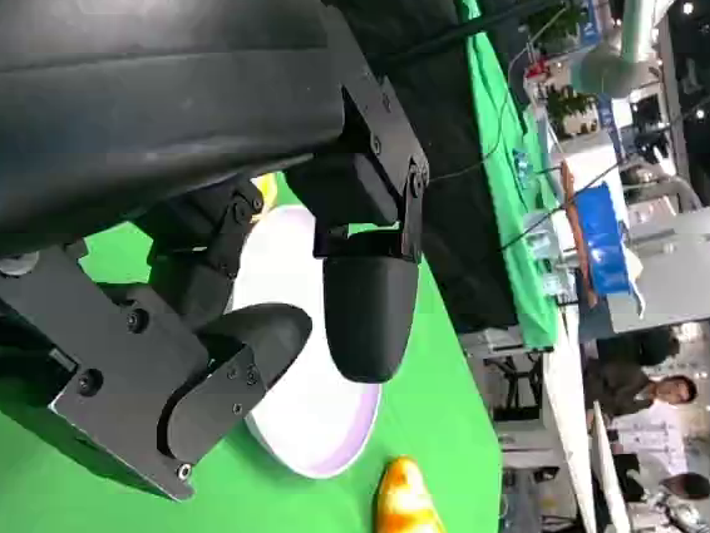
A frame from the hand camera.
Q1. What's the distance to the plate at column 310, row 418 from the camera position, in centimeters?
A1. 35.9

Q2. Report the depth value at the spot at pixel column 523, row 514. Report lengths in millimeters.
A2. 2322

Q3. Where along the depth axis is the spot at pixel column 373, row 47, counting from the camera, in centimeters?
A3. 95.3

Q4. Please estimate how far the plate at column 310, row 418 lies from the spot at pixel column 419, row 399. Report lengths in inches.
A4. 8.5

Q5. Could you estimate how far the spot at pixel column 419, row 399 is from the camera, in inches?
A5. 21.5

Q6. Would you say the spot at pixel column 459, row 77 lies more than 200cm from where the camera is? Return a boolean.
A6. False

